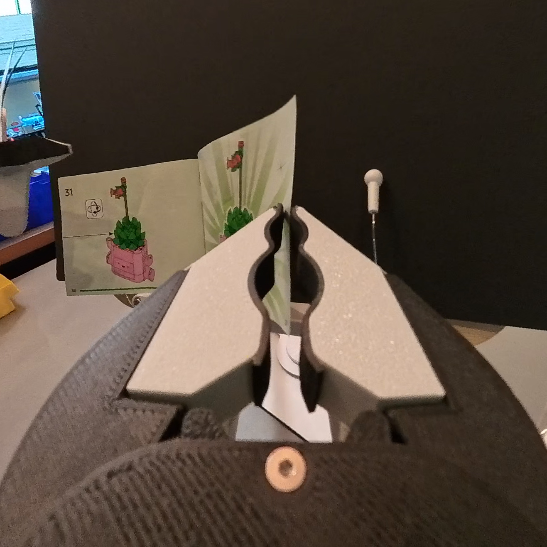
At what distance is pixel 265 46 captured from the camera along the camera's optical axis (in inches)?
7.71

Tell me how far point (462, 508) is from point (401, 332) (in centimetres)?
3.4

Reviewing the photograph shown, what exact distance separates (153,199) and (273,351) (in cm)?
21.6

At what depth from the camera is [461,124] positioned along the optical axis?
0.157 metres

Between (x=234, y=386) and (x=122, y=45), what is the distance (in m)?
0.293

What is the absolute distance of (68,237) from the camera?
29.6 cm

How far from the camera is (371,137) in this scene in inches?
7.08

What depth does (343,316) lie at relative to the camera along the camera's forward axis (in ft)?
0.269

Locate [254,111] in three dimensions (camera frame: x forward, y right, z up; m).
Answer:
(0.210, -0.012, 0.107)

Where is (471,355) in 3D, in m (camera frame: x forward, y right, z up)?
(0.072, 0.043, -0.017)

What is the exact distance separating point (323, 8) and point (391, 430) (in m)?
0.211

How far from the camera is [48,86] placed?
1.005 ft

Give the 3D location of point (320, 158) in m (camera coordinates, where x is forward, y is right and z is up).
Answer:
(0.197, 0.029, 0.071)

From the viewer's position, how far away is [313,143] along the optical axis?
197 mm

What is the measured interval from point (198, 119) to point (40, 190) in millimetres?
782

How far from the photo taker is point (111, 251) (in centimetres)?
28.6

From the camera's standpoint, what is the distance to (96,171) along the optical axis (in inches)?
11.47
